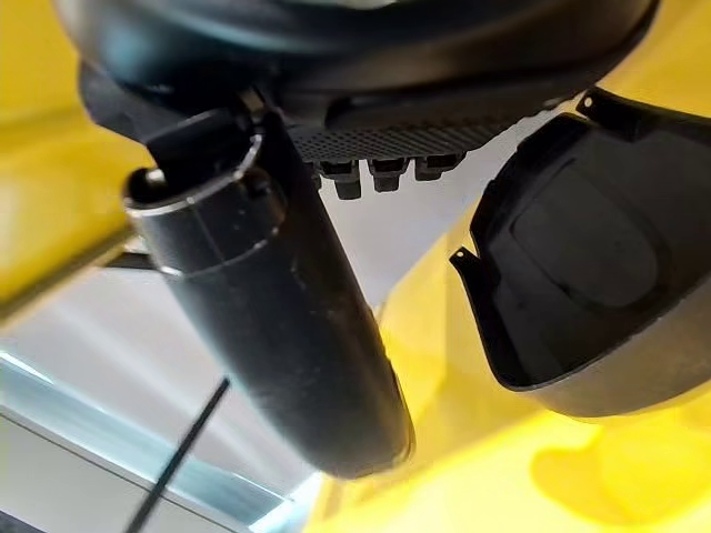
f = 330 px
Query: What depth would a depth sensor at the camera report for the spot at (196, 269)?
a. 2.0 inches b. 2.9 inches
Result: a
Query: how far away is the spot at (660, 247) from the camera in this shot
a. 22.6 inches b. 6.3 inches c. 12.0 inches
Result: b
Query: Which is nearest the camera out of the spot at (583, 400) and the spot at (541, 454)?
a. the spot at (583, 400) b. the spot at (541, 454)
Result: a
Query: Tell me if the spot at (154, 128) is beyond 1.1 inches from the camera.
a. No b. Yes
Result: b
